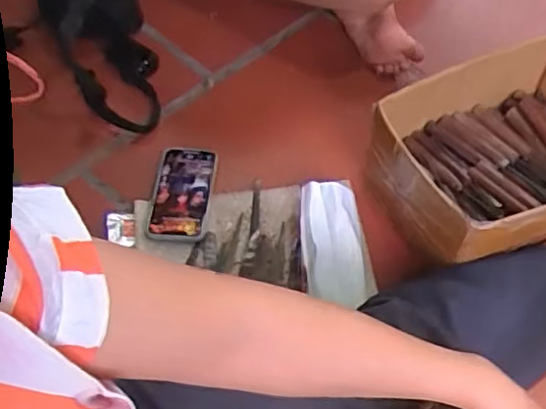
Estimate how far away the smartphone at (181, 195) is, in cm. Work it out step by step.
Edges: (190, 148), (171, 240)
True size across the view ≈ 13.2 cm
Size in pixels = √((190 - 171)² + (240 - 148)²) = 94 px
Focal length ≈ 630 px
Depth = focal length · true size / size in pixels = 630 · 13.2 / 94 = 88.5 cm
